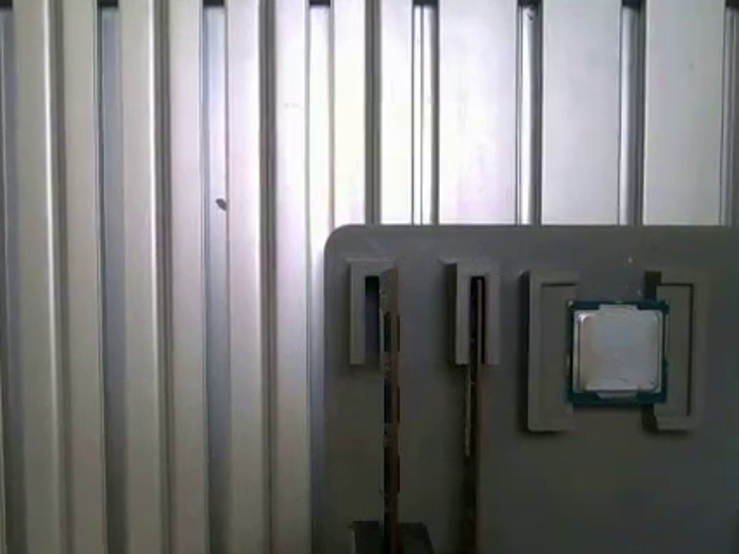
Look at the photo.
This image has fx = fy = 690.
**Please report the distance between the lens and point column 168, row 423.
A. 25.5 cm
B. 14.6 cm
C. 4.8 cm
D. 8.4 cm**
A

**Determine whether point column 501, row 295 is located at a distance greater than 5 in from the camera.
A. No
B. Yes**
B

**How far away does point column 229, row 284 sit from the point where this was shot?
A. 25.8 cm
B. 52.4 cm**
A

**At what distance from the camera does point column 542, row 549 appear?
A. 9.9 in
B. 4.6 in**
A

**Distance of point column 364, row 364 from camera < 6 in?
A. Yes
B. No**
B

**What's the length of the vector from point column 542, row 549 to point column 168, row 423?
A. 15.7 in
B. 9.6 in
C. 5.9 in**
C

